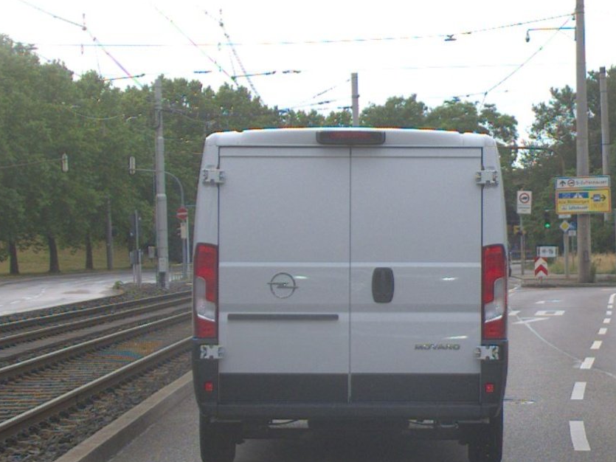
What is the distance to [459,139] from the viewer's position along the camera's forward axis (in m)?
15.4

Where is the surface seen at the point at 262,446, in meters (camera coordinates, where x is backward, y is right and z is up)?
(-16.23, -0.29, -1.37)

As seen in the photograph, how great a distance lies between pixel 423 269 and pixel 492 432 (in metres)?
1.10

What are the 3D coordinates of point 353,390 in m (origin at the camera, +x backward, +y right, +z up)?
(-15.43, 0.28, -0.97)

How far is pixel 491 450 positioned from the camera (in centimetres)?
1608

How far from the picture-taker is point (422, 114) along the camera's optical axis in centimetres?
1542

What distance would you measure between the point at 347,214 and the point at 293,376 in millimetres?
1033

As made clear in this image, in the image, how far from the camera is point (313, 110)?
15408mm

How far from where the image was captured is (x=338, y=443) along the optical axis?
53.1ft

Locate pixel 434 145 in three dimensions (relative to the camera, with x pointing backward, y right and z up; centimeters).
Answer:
(-1545, 77, 52)

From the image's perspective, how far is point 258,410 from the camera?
606 inches

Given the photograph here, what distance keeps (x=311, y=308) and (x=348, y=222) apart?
22.3 inches

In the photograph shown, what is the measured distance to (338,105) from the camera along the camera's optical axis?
15.5 metres

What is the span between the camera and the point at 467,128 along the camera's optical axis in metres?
15.5

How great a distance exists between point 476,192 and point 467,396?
1239 millimetres

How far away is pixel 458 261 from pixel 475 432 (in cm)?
106

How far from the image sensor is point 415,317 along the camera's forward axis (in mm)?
15422
